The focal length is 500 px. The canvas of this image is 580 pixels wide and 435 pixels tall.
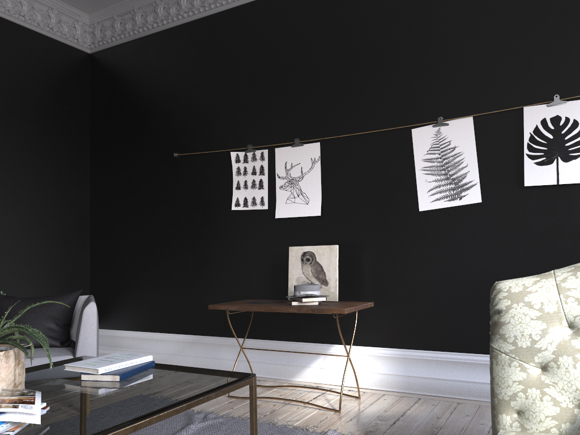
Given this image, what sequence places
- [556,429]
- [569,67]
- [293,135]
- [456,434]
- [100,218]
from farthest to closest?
[100,218]
[293,135]
[569,67]
[456,434]
[556,429]

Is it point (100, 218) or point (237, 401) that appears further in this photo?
point (100, 218)

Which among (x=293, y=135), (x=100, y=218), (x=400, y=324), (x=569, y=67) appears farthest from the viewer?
(x=100, y=218)

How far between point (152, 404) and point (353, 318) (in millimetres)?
2637

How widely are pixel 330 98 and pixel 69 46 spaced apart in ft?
10.7

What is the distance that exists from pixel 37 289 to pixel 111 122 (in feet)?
6.53

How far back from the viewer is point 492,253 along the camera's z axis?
144 inches

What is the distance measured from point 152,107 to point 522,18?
3.62 meters

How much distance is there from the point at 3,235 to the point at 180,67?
7.95 ft

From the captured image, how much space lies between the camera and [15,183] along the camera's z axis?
5.03 metres

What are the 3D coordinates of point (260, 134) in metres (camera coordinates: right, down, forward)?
(-0.27, -0.87, 4.69)

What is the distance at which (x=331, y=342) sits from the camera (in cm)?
425

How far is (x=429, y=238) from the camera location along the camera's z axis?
12.7ft

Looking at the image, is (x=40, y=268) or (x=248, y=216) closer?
(x=248, y=216)

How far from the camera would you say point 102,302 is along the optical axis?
5622 mm

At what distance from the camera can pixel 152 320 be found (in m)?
5.24

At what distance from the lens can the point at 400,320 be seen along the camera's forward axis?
396 centimetres

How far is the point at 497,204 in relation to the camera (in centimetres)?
366

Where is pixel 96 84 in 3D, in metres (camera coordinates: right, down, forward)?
(-2.25, -1.66, 5.83)

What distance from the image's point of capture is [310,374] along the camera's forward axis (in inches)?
169

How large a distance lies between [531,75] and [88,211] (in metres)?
4.68

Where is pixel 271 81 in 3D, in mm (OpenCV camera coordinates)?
(-176, -1351, 4657)

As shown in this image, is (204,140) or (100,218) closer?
(204,140)
